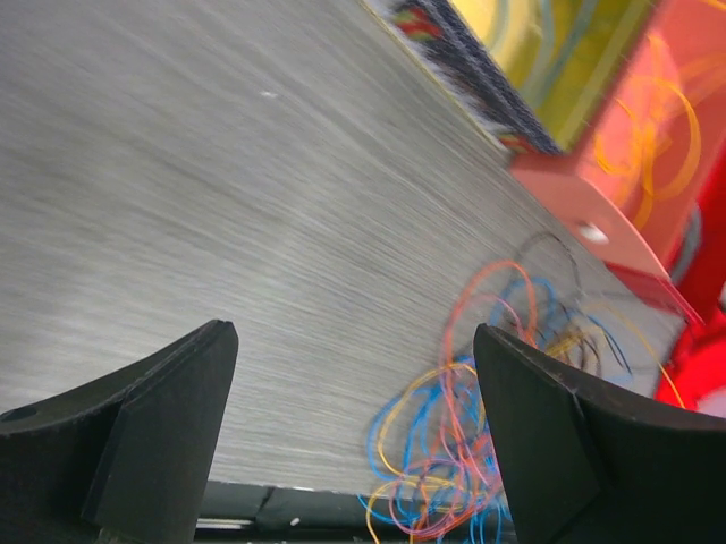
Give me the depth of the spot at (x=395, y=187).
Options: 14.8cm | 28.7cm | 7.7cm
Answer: 28.7cm
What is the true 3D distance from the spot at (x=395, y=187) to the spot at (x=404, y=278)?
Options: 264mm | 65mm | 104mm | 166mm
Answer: 65mm
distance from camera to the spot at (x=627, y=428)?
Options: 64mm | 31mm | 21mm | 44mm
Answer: 64mm
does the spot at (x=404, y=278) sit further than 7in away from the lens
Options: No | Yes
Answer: Yes
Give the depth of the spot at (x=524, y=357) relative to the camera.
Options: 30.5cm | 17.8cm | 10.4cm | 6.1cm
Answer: 10.4cm
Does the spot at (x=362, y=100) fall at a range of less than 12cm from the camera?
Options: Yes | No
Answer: No
